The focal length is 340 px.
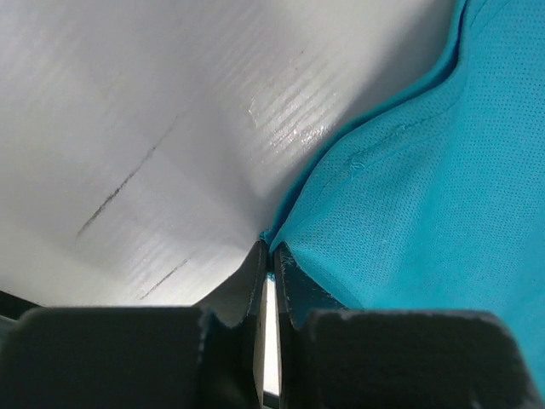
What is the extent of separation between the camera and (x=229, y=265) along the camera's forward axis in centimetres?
15.3

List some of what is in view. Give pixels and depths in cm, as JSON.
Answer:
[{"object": "teal fabric", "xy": [426, 170], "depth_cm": 12.9}]

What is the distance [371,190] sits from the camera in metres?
0.132

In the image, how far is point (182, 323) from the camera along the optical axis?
0.034 metres

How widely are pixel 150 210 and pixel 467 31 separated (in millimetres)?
127

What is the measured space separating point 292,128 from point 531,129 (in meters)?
0.093

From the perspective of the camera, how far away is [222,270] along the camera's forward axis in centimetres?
15.5

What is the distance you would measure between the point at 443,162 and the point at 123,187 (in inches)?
4.78

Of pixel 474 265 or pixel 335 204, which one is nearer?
pixel 335 204

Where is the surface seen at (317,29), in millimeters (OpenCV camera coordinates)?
(15, -57, 106)

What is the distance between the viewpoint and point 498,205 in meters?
0.146

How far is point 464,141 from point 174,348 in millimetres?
134

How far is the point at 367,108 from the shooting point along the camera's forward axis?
124 millimetres

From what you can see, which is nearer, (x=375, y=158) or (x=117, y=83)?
(x=117, y=83)

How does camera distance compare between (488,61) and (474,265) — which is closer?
(488,61)

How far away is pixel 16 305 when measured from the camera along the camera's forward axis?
0.142 metres

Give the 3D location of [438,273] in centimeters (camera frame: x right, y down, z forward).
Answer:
(8.1, 3.2, 16.3)

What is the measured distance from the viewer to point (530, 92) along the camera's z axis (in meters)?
0.121
